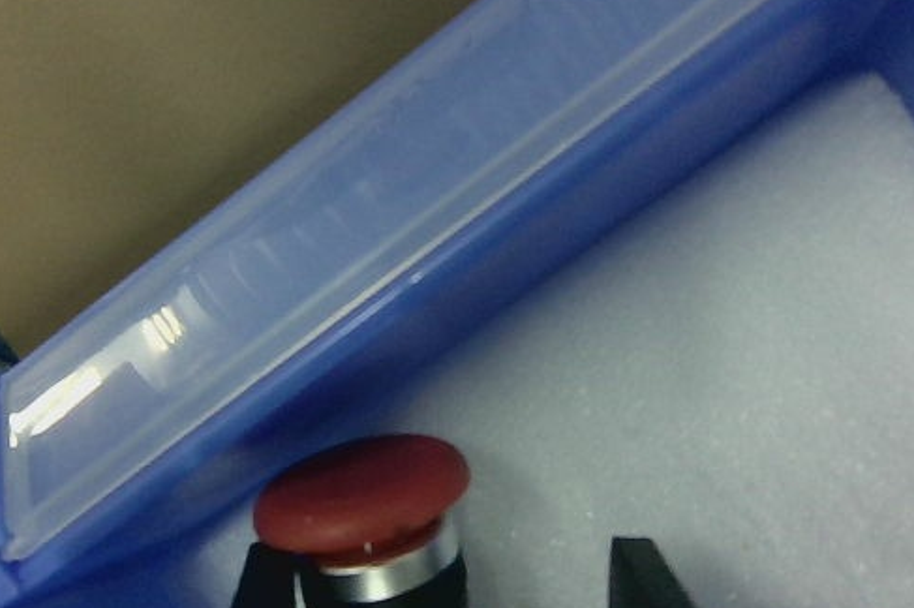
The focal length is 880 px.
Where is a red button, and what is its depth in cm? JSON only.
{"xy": [365, 498], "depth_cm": 14.5}
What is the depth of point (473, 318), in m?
0.17
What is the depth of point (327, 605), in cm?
14.5
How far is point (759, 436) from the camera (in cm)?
18.1
